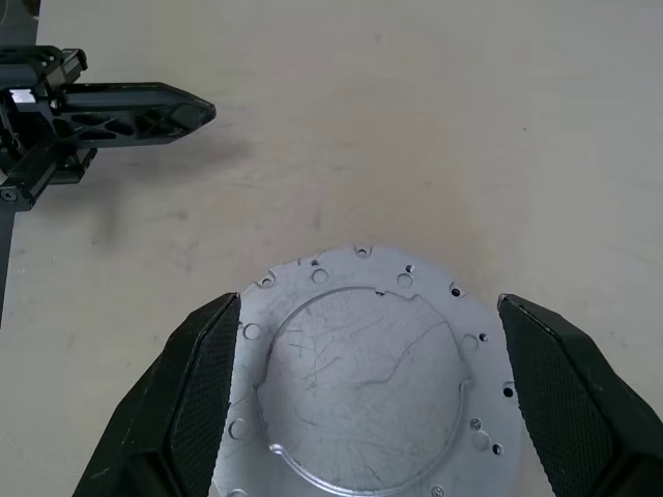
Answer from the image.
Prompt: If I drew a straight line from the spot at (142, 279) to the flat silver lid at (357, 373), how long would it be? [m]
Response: 0.124 m

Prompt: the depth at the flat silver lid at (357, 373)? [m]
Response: 0.110 m

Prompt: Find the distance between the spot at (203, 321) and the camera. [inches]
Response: 3.4 in

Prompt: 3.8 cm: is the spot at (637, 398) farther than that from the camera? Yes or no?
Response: yes

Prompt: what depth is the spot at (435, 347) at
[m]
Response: 0.114 m

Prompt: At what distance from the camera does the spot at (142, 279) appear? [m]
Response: 0.188 m

